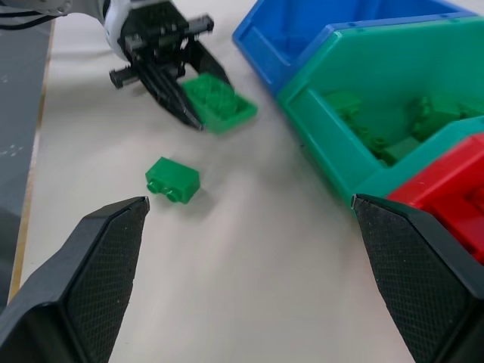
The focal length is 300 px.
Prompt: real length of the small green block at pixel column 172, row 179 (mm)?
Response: 35 millimetres.

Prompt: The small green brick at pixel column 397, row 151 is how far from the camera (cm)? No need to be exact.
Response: 22 centimetres.

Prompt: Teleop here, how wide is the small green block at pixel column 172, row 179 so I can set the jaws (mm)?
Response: 24 millimetres.

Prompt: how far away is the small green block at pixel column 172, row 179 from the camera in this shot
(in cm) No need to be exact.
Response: 20 centimetres.

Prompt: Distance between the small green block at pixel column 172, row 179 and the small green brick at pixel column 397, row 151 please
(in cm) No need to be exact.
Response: 16 centimetres.

